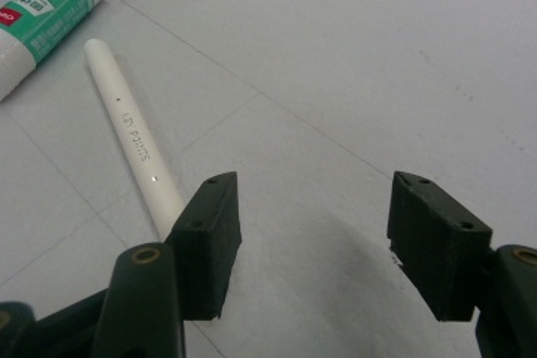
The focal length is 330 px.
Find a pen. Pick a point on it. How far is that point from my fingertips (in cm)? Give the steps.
Where the fingertips would meet: at (311, 197), depth ≈ 11.2 cm
Pen: at (133, 133), depth ≈ 13.3 cm
Ahead = object depth - fingertip depth = 13.3 - 11.2 = 2.1 cm
Right of the fingertips ≈ -7.1 cm
Down from the fingertips ≈ -2.5 cm
Distance = √(ahead² + right² + down²) = √(2.1² + (-7.1)² + (-2.5)²) = 7.8 cm
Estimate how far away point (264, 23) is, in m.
0.20
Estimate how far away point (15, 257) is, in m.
0.12
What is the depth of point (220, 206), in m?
0.08
